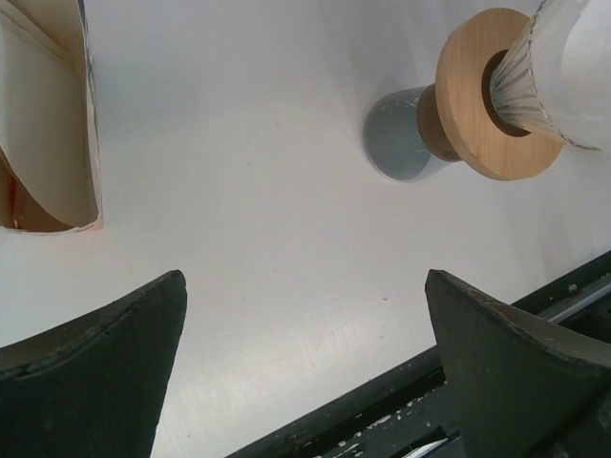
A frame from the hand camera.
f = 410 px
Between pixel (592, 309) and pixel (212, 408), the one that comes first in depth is pixel (212, 408).
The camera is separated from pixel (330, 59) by 39.0 cm.
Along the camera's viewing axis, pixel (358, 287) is 39.7 cm out.
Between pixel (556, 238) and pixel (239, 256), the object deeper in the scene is pixel (556, 238).
